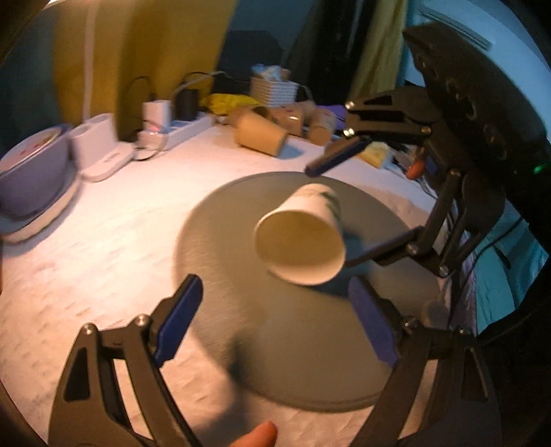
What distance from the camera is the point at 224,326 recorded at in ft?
0.449

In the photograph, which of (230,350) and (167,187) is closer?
(230,350)

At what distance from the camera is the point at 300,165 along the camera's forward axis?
1.166 ft

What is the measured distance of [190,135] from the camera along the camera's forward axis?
366 millimetres

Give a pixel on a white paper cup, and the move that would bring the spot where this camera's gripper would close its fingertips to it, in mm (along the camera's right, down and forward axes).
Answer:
(303,234), offset (21, -27, 19)

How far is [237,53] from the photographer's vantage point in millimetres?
526

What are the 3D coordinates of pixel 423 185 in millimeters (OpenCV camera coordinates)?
(366, -93, 419)

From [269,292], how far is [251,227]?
0.077 m

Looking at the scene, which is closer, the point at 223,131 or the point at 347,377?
the point at 347,377

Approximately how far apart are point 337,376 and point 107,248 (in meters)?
0.229

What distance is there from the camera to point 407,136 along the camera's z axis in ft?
0.393

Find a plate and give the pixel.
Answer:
(27, 149)

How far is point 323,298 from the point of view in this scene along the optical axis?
17.1cm

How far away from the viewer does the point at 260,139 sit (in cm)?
33.4

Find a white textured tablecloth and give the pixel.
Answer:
[86,257]

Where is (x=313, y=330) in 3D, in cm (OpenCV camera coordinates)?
(3.1, 8.3, 14.7)

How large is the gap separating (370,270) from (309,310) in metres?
0.089

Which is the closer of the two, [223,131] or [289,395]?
[289,395]

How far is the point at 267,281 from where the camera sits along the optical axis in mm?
174

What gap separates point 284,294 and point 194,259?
8.4 centimetres

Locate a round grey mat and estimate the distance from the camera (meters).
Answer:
(241, 309), 0.150 meters
